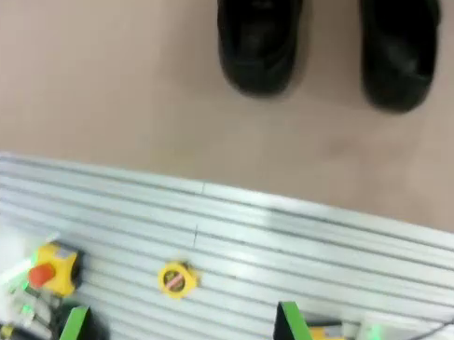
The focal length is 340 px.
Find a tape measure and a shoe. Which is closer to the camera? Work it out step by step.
Tape measure: at (178, 278), depth: about 54.6 cm
Shoe: at (257, 15), depth: about 25.5 cm
Compare the depths: 25.5 < 54.6
Answer: shoe
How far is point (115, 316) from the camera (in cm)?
63.6
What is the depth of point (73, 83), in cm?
41.2
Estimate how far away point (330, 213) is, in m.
0.462
